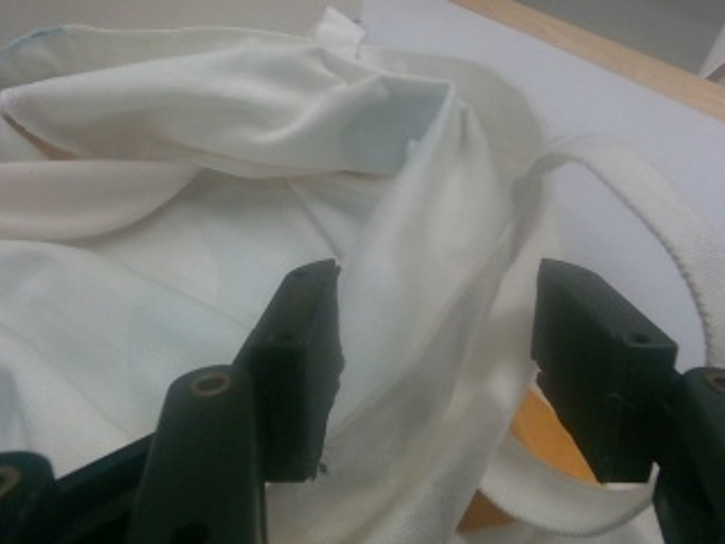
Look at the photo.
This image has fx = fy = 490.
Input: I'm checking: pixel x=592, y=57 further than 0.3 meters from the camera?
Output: Yes.
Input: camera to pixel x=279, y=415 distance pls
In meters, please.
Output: 0.075 meters.
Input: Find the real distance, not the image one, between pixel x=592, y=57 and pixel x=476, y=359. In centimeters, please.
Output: 43.6 centimeters.
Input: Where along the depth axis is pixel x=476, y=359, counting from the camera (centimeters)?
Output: 10.8 centimeters.
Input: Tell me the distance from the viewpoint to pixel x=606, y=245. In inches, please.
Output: 10.3 inches.
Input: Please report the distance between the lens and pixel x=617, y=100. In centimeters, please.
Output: 35.7 centimeters.
